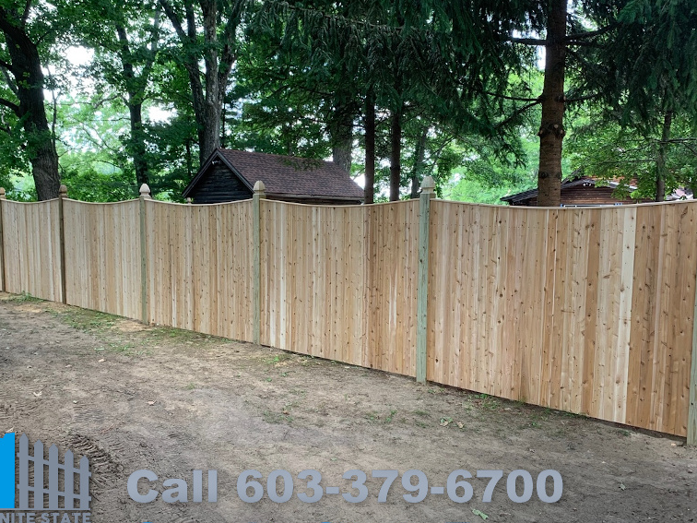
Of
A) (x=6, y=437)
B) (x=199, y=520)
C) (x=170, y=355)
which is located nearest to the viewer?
(x=199, y=520)

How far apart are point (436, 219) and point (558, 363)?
1775 millimetres

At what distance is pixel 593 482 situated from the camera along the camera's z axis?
12.4 feet

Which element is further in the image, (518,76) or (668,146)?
(668,146)

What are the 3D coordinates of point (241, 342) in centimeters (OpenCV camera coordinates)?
(-144, 109, 780)

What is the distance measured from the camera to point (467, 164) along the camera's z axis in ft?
64.5

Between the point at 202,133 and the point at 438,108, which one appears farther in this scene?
the point at 202,133

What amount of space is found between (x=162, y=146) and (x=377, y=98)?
1572 cm

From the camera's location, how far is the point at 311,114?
10.5m

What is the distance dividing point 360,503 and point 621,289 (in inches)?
106

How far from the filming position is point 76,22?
16075 mm

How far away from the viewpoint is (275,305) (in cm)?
738

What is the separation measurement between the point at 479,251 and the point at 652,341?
1.65m

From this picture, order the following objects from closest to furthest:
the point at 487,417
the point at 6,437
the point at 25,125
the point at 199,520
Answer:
1. the point at 199,520
2. the point at 6,437
3. the point at 487,417
4. the point at 25,125

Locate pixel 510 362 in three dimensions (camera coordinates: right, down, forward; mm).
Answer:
(1476, 918, 5324)

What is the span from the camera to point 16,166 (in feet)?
53.1

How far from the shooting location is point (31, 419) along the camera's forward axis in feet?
15.6

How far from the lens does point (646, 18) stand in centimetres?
544

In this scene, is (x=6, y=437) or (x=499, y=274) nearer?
(x=6, y=437)

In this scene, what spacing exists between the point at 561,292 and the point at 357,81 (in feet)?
15.2

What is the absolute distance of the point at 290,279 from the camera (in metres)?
7.14

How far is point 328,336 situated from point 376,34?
389 cm

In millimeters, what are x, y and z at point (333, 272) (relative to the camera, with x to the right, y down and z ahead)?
(-175, 128, 6701)
